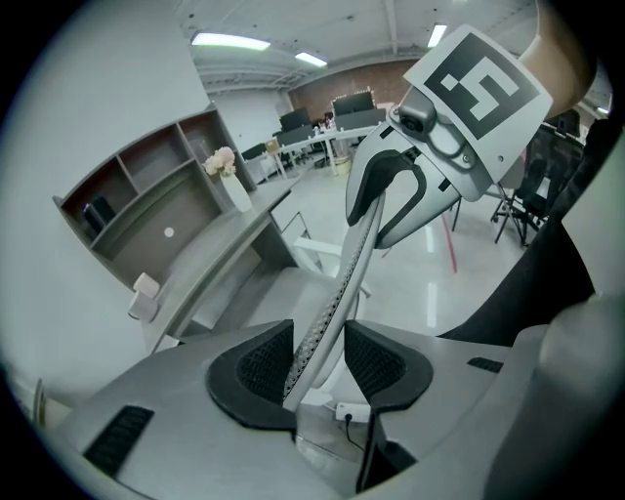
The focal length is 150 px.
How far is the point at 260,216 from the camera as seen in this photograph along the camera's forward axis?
57.8 cm

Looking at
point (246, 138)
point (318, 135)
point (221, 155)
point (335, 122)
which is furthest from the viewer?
point (246, 138)

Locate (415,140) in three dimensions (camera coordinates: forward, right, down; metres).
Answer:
(0.091, 0.082, -0.090)

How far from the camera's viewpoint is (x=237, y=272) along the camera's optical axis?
90.6 centimetres

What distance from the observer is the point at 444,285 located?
772 mm

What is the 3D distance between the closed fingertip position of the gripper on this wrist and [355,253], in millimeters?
58

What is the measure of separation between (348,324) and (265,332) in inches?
2.14

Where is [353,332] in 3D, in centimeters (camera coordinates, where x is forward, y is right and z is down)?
(8.3, 2.3, 5.2)

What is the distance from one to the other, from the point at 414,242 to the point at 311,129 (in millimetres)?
2408

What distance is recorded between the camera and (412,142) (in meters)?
0.093

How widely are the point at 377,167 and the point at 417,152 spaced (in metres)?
0.043

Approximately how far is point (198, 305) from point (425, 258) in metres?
1.339

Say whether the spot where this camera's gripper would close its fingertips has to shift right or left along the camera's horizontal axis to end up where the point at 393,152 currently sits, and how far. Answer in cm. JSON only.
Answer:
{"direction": "right", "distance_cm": 6.2}

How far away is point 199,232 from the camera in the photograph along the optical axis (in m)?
0.685

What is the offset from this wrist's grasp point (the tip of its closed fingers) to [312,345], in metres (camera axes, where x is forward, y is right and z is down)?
(-0.027, -0.010, 0.006)

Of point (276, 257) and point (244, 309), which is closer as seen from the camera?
point (244, 309)

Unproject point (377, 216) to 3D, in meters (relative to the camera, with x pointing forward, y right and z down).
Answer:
(0.151, 0.067, -0.036)

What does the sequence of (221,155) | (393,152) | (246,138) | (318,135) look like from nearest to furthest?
(393,152) < (221,155) < (318,135) < (246,138)

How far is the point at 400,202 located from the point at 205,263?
1.817 metres

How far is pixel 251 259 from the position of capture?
99.5 centimetres

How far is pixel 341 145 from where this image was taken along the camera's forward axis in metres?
2.279

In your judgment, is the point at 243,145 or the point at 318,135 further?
the point at 243,145

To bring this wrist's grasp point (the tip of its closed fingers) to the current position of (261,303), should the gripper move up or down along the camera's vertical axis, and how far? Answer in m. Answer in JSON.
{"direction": "down", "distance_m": 0.256}

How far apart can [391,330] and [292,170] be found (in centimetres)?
432.3

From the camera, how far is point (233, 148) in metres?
0.700

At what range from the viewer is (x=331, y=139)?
7.340 ft

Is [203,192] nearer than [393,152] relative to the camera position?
No
